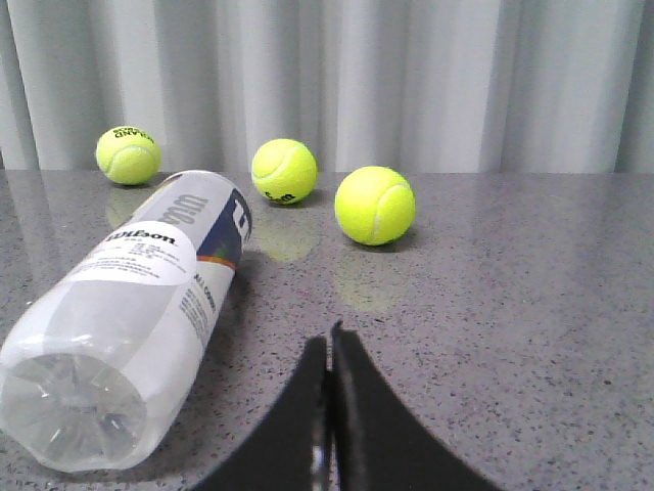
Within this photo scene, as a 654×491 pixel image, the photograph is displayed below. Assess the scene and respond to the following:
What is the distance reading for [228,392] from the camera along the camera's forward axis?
258mm

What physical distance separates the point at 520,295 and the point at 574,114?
387mm

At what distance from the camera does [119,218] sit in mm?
493

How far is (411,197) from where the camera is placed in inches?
16.36

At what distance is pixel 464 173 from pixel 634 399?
1.458 ft

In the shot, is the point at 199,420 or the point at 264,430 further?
the point at 199,420

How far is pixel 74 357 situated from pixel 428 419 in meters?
0.158

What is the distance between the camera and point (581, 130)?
0.644 m

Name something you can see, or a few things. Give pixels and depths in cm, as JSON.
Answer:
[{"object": "can", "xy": [132, 316], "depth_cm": 20.2}]

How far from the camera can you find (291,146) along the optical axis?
516mm

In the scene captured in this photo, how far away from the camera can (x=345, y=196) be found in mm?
412

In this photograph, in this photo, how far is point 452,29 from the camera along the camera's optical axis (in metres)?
0.611

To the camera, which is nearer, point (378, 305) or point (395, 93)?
point (378, 305)

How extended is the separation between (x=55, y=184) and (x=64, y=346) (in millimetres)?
478

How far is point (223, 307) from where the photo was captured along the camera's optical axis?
337 millimetres

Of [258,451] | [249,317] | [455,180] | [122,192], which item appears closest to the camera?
[258,451]

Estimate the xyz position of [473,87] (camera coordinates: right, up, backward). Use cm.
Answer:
(18.6, 18.1, -62.8)

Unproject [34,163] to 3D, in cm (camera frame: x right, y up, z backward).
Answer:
(-37.7, 9.2, -66.2)
